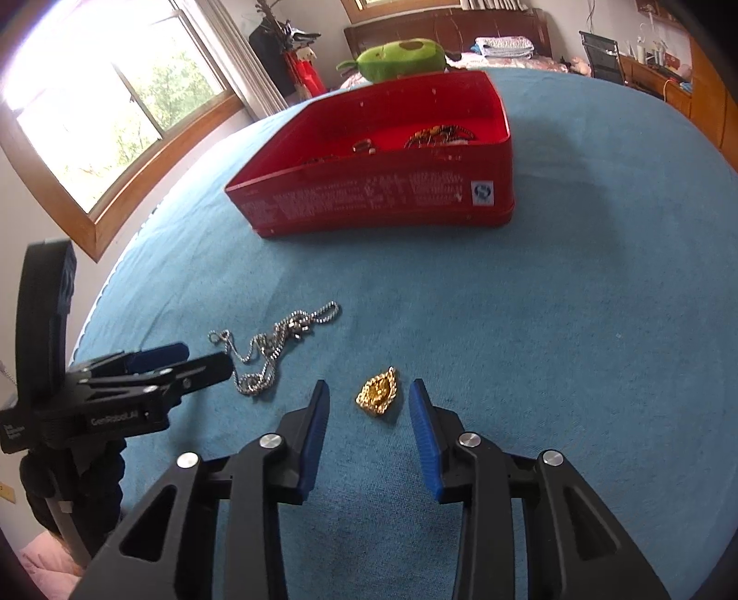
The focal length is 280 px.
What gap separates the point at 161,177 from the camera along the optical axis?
113.4 centimetres

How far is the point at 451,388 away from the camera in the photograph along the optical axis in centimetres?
14.1

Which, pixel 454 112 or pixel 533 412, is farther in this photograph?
pixel 454 112

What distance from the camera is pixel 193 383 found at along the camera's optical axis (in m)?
0.13

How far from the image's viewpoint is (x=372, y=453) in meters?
0.14

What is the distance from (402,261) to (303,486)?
16.0 centimetres

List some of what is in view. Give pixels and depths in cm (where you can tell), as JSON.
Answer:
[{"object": "blue cloth-covered worktop", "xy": [577, 323], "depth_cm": 13.1}, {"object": "shallow red rectangular tin", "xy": [383, 199], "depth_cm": 19.3}, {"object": "green plush toy", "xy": [401, 58]}, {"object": "small gold filigree pendant", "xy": [378, 396], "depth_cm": 14.9}]

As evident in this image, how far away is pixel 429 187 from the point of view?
0.17 meters

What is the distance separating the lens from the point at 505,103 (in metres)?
0.29

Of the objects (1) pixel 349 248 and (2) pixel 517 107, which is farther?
(2) pixel 517 107

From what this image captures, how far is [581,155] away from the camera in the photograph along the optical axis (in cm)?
19.3

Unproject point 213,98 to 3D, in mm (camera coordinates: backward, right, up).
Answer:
(-1345, -1106, 1541)

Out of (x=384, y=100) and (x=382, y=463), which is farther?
(x=384, y=100)

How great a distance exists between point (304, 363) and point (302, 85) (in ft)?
8.18

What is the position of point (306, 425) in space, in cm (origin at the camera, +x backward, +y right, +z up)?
(-8.7, -2.1, -3.7)

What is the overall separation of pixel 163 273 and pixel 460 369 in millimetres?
420

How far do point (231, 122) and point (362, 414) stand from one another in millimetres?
2139

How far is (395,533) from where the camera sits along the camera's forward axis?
11.1 cm
